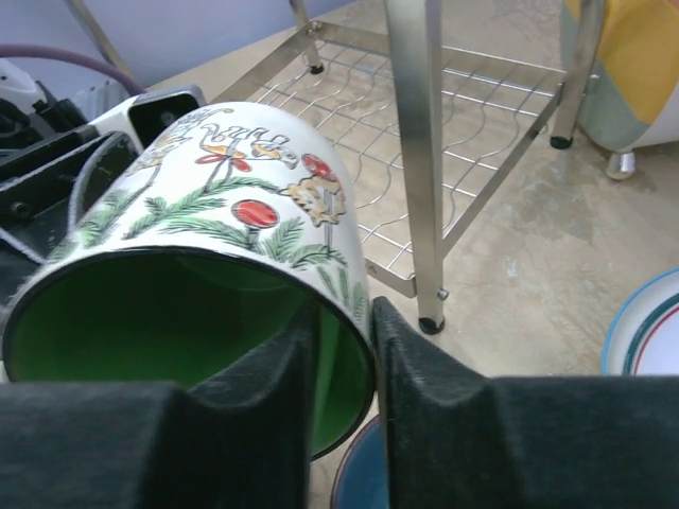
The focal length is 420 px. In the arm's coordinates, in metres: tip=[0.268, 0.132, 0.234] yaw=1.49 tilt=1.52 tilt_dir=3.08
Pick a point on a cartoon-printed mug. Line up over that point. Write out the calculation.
Cartoon-printed mug: at (227, 225)
Where the gripper would land: (343, 304)
Gap right in the picture ≈ -0.016 m
Gap up in the picture ≈ -0.006 m (measured in the arm's xy plane; from this camera angle, the point appears above the landing spot)
Picture right, in the arm's axes = (cos(yaw), sin(yaw)) = (cos(1.49), sin(1.49)) = (0.081, 0.997)
Picture up, in the arm's axes = (-sin(yaw), cos(yaw)) = (-0.997, 0.081)
Move = gap right × picture right + gap up × picture up = -0.016 × (0.081, 0.997) + (-0.006) × (-0.997, 0.081) = (0.005, -0.016) m
Target = tip + move = (0.268, 0.132) + (0.005, -0.016) = (0.273, 0.116) m
Distance to move = √(0.005² + (-0.016)²) = 0.017 m
Lined up before the move (within 0.02 m)? 0.017 < 0.02, so yes
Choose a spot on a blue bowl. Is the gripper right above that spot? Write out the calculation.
Blue bowl: at (359, 488)
Where the gripper would land: (343, 304)
Gap right in the picture ≈ -0.031 m (measured in the arm's xy plane; from this camera angle, the point appears right of the landing spot)
Gap up in the picture ≈ -0.036 m
Picture right, in the arm's axes = (cos(yaw), sin(yaw)) = (cos(1.49), sin(1.49)) = (0.081, 0.997)
Picture up, in the arm's axes = (-sin(yaw), cos(yaw)) = (-0.997, 0.081)
Move = gap right × picture right + gap up × picture up = -0.031 × (0.081, 0.997) + (-0.036) × (-0.997, 0.081) = (0.033, -0.034) m
Target = tip + move = (0.268, 0.132) + (0.033, -0.034) = (0.301, 0.098) m
Distance to move = √(0.033² + (-0.034)²) = 0.047 m
Lined up (within 0.02 m)? 0.047 ≥ 0.02, so no
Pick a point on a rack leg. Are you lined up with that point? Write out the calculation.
Rack leg: at (414, 20)
Where the gripper would land: (343, 304)
Gap right in the picture ≈ 0.039 m
Gap up in the picture ≈ 0.088 m
Picture right, in the arm's axes = (cos(yaw), sin(yaw)) = (cos(1.49), sin(1.49)) = (0.081, 0.997)
Picture up, in the arm's axes = (-sin(yaw), cos(yaw)) = (-0.997, 0.081)
Move = gap right × picture right + gap up × picture up = 0.039 × (0.081, 0.997) + 0.088 × (-0.997, 0.081) = (-0.085, 0.046) m
Target = tip + move = (0.268, 0.132) + (-0.085, 0.046) = (0.183, 0.178) m
Distance to move = √((-0.085)² + 0.046²) = 0.097 m
Lined up (within 0.02 m)? 0.097 ≥ 0.02, so no
